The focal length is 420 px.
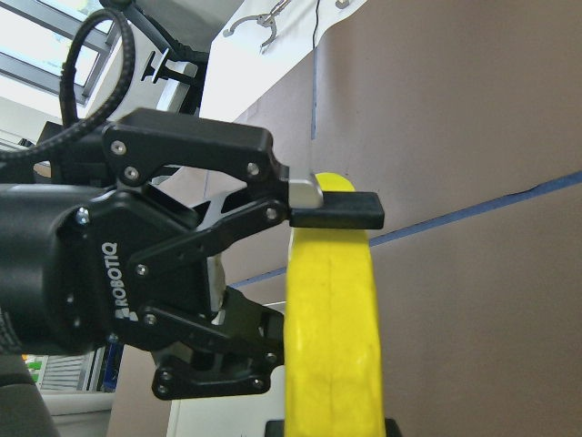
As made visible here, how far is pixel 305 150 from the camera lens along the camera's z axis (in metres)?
0.69

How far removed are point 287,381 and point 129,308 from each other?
87 millimetres

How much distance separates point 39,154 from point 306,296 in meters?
0.13

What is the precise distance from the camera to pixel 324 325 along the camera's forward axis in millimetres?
150

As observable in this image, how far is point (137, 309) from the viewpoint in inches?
7.49

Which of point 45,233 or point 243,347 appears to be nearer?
point 45,233

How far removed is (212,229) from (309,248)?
41 millimetres

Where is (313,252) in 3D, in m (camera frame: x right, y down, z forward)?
(0.009, 0.015, 0.171)

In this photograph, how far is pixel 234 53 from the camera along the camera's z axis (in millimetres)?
1374

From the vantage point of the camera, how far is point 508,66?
419 millimetres

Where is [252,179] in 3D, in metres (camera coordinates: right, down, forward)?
(-0.016, -0.015, 0.165)

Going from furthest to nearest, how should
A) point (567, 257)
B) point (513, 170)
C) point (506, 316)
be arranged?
point (513, 170) → point (506, 316) → point (567, 257)

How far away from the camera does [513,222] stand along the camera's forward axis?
371mm

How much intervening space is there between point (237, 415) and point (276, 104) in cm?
55.0

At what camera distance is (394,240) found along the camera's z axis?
0.48 meters

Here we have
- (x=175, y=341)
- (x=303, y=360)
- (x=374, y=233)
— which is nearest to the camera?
(x=303, y=360)

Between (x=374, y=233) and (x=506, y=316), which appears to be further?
(x=374, y=233)

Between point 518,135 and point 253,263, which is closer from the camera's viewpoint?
point 518,135

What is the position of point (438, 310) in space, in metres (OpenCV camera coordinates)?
(0.142, 0.091, 0.407)

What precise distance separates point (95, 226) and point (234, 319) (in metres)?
0.08

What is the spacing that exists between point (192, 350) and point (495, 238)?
0.949ft

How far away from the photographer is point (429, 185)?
0.46 meters

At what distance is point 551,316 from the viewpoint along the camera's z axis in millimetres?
326
